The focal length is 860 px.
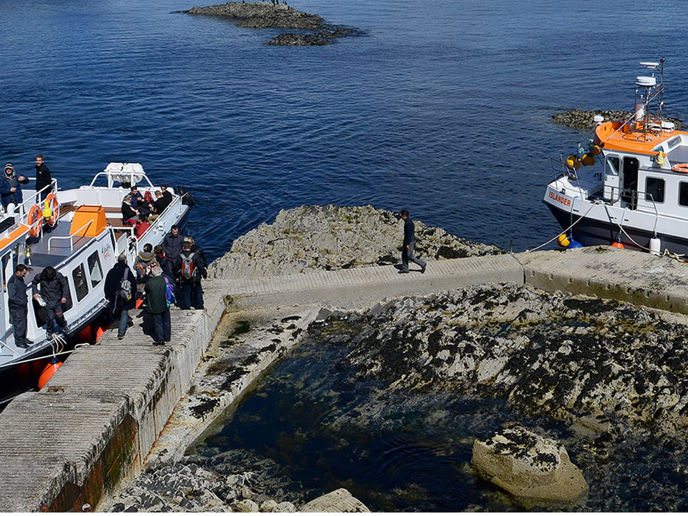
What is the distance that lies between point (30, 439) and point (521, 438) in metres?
7.06

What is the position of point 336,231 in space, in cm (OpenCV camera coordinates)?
(-20, -71, 2309)

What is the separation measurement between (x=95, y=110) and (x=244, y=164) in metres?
14.7

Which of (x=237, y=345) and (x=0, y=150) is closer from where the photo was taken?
(x=237, y=345)

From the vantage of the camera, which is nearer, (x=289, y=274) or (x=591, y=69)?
(x=289, y=274)

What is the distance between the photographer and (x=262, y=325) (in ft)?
59.6

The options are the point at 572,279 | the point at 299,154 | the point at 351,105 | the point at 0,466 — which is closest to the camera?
the point at 0,466

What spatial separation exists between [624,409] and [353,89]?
40751 millimetres

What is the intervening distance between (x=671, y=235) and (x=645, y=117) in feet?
10.5

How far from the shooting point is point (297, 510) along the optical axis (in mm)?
11856

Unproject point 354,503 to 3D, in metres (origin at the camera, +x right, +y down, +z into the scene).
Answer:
(0.13, 3.25, 11.33)

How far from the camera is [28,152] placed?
127ft

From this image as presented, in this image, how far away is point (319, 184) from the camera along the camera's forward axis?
113 ft

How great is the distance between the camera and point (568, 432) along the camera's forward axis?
14.3 meters

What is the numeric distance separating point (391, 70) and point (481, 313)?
43.6 meters

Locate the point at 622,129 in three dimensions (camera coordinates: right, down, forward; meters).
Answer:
(7.06, -3.24, 21.79)

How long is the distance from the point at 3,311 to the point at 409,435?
7346 mm

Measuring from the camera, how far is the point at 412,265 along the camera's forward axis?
20035 millimetres

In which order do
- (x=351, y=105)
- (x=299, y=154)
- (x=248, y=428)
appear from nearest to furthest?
(x=248, y=428), (x=299, y=154), (x=351, y=105)

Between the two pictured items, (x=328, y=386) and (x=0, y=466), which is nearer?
(x=0, y=466)

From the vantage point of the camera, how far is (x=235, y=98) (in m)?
50.7

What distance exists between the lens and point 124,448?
12671 mm

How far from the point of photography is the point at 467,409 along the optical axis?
1507cm
